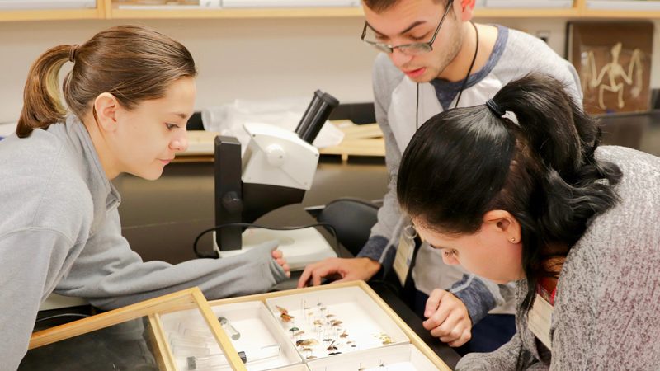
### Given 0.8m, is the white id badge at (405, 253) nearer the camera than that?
No

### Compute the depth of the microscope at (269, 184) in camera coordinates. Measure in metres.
About 1.78m

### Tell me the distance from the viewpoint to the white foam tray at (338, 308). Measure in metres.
About 1.63m

